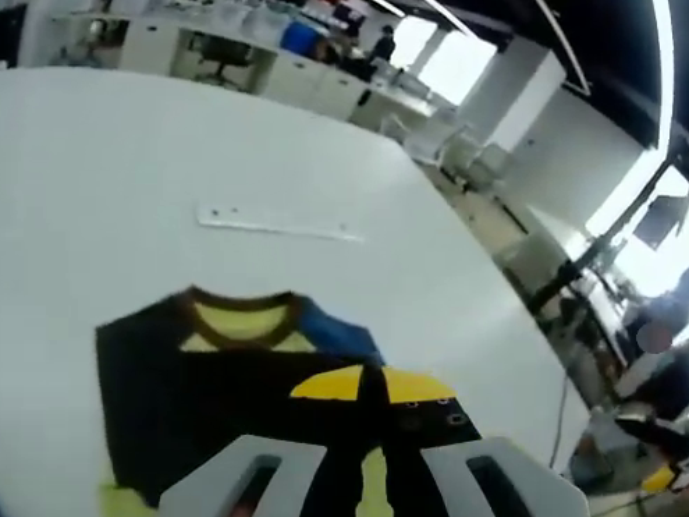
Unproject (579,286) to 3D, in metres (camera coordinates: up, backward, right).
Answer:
(-0.089, -0.635, 0.656)

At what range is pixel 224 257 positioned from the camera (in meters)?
0.366

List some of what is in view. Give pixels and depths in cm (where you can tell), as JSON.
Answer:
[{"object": "pale strip", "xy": [277, 222], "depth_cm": 46.2}, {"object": "white table", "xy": [80, 167]}, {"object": "shirt", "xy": [212, 383], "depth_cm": 24.3}]

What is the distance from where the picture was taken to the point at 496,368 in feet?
1.492

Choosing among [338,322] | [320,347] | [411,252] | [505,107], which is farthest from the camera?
[505,107]

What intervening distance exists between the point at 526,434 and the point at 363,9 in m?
9.255

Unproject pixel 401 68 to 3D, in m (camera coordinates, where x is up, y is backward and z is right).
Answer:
(2.292, -3.006, 0.653)

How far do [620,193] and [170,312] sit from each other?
198.48 inches

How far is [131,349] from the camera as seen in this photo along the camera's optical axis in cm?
22.4

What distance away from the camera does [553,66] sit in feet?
8.957

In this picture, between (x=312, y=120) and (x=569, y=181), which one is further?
(x=569, y=181)

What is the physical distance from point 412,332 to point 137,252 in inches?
15.68

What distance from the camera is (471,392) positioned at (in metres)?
0.390

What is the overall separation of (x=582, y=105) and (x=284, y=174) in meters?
5.313

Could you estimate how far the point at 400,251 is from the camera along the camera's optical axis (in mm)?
573

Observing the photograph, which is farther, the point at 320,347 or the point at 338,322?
the point at 338,322

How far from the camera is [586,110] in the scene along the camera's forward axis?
313.1 centimetres

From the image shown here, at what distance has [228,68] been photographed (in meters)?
2.515
